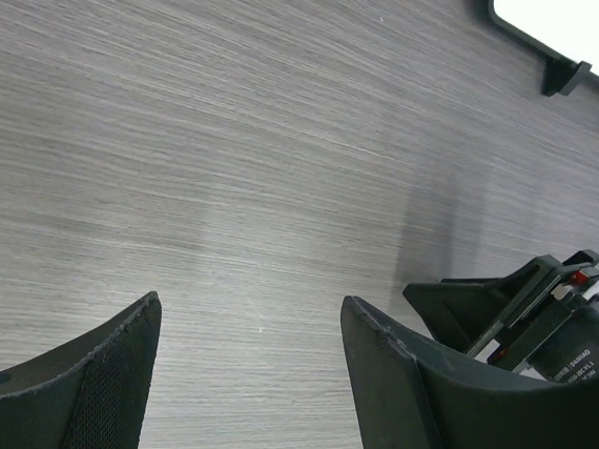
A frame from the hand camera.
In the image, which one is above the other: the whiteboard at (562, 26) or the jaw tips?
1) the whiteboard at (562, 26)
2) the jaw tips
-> 1) the whiteboard at (562, 26)
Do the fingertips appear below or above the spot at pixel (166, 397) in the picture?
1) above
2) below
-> 1) above
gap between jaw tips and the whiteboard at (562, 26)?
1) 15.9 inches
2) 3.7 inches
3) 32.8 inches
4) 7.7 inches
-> 1) 15.9 inches
